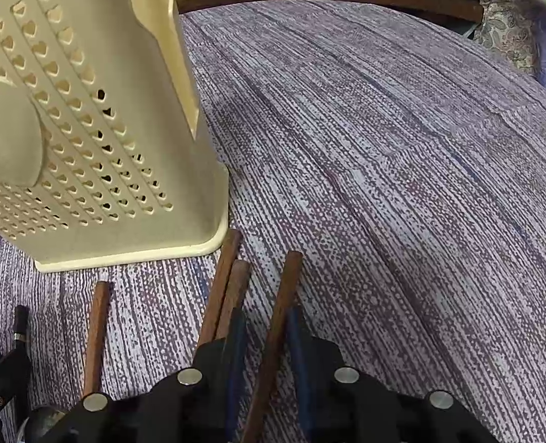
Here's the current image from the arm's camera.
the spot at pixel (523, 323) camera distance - 10.8 cm
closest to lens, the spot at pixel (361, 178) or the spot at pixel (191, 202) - the spot at pixel (191, 202)
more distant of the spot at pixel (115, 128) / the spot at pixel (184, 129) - the spot at pixel (184, 129)
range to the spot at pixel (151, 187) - 11.2 cm
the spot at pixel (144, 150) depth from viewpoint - 9.6 cm
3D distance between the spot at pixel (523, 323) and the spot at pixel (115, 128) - 18.8 cm
